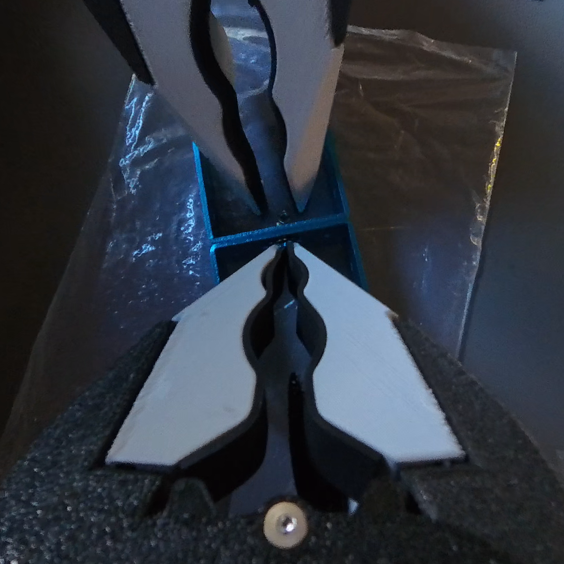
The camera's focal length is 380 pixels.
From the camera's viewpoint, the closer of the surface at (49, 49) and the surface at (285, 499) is the surface at (285, 499).
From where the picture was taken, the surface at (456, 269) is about 164 millimetres away.
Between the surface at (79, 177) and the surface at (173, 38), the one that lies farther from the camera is the surface at (79, 177).
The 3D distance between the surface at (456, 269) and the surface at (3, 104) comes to 232 millimetres.
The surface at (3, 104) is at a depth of 191 millimetres.
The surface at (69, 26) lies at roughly 198 millimetres from the camera.
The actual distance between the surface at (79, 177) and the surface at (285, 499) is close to 171 millimetres.
